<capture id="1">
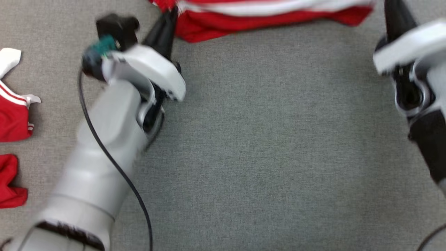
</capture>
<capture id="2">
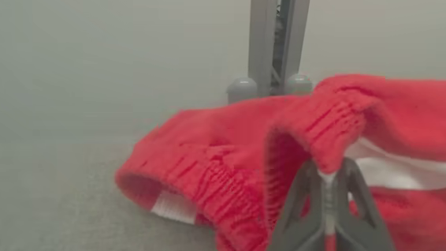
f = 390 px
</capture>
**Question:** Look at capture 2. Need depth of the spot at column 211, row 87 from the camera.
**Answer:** Around 20.9 in.

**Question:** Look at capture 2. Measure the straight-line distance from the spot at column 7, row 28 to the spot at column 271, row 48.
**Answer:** The distance is about 11.0 in.

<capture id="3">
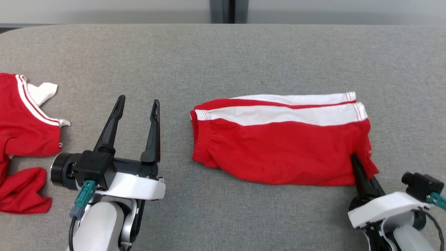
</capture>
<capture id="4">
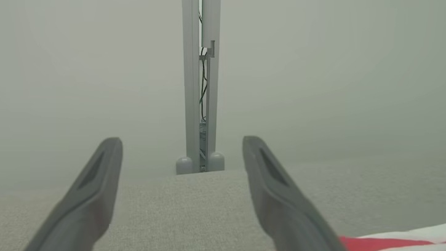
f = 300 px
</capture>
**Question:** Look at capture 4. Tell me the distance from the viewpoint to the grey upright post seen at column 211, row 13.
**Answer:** It's roughly 23.5 in from the lens.

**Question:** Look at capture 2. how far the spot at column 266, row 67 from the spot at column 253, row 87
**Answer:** roughly 1.6 in

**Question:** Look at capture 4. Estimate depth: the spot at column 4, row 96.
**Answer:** Its depth is about 21.4 in.

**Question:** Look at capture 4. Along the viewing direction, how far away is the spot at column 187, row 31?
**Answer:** Somewhere near 23.3 in.

